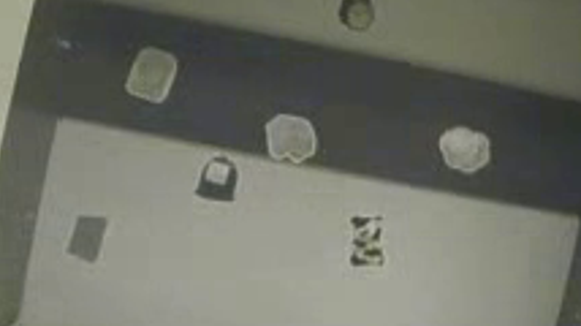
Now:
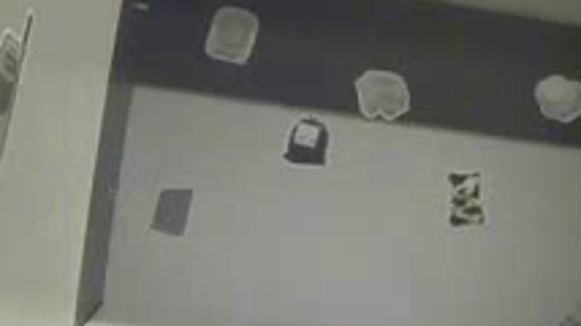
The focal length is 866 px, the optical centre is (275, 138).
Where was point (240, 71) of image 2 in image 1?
[157, 109]
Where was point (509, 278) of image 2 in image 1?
[406, 318]
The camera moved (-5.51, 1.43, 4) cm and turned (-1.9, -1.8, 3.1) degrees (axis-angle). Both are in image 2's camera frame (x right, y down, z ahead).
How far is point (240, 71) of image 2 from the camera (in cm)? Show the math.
Same point in image 1: (157, 109)
Lens distortion: too large to triangulate
Estimated depth ≈ 75.1 cm
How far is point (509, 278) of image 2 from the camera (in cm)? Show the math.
Same point in image 1: (406, 318)
Lens distortion: too large to triangulate
Estimated depth ≈ 74.7 cm
